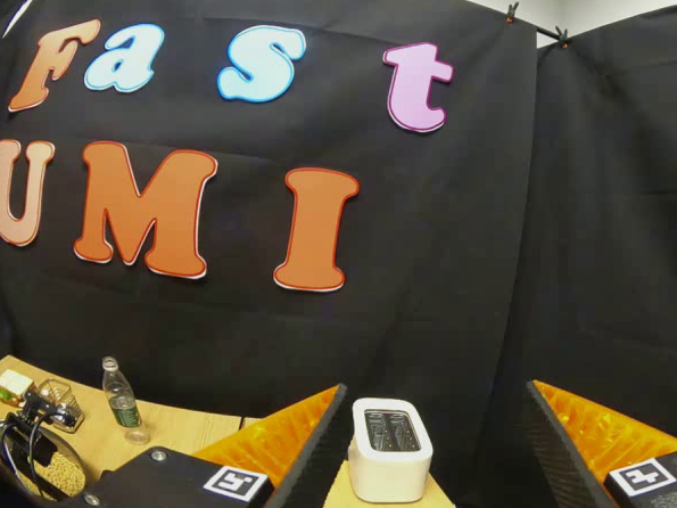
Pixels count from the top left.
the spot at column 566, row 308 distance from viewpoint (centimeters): 66
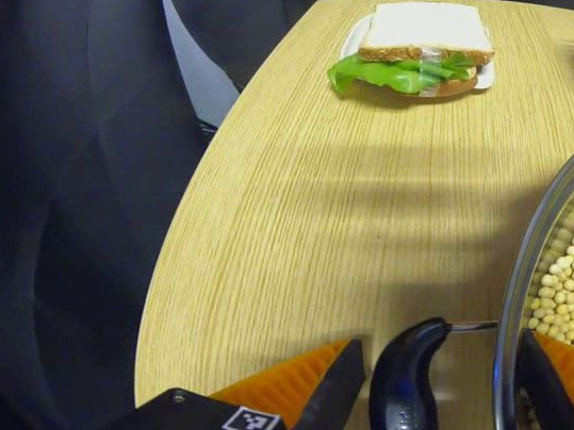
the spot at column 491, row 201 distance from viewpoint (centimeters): 19
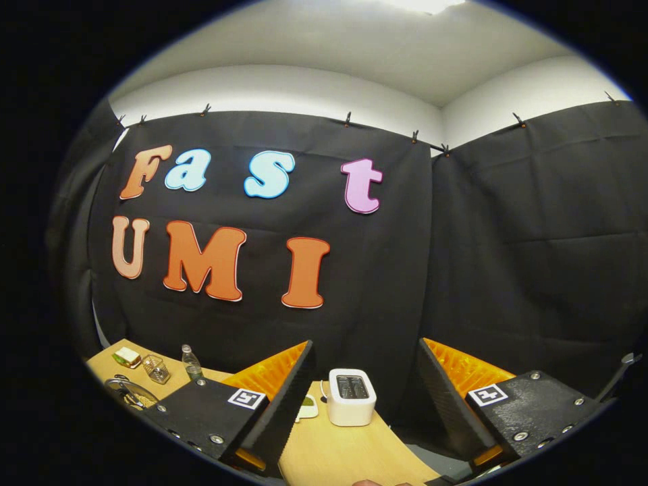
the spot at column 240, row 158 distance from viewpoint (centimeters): 72
